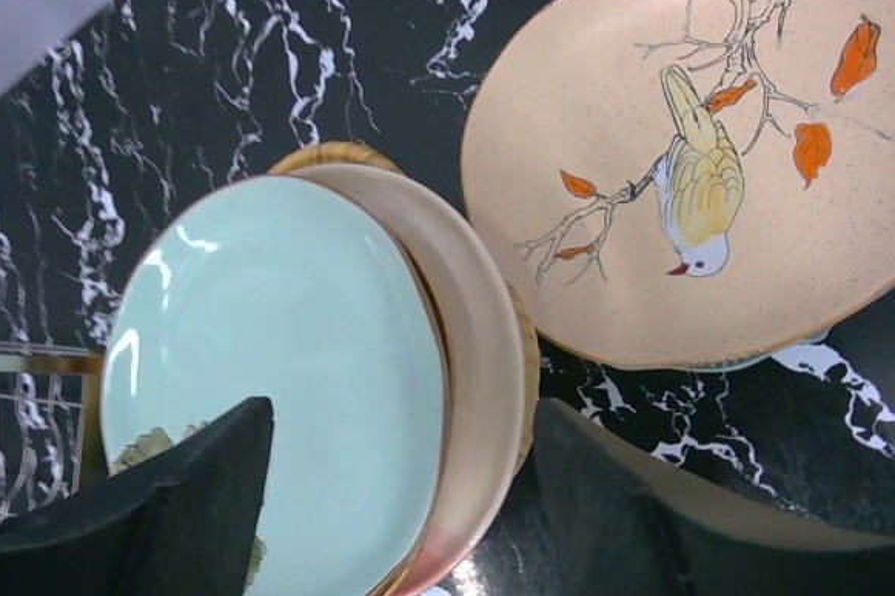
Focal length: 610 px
Prompt: Would the bird at <680, 173> sit on the left once the photo is rotated through 180 degrees?
Response: Yes

Prompt: To drag the bird at <680, 173> away from the centre of the photo, which way should it be pulled, left or right?
Response: Right

